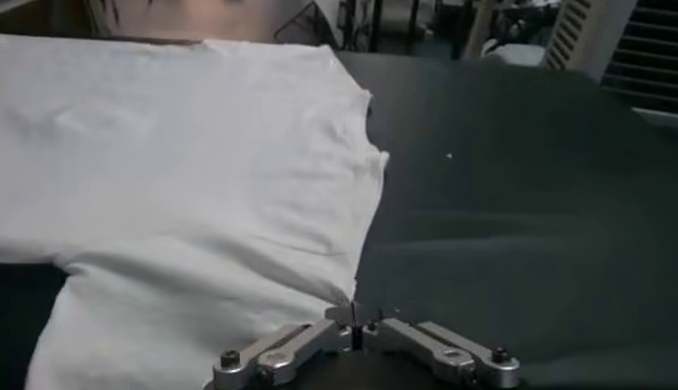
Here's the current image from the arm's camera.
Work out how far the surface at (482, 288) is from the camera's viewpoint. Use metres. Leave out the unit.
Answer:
0.303
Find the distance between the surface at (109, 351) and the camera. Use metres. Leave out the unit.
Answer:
0.239
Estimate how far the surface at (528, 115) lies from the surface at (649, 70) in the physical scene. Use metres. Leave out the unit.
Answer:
0.799
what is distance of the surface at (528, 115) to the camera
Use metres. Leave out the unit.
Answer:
0.551
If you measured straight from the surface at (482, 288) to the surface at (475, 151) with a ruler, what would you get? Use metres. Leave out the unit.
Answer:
0.202
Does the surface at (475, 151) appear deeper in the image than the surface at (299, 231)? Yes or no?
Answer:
yes
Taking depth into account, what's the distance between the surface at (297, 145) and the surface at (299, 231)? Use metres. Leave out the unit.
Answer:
0.131
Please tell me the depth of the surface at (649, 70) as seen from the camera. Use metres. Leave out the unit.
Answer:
1.084
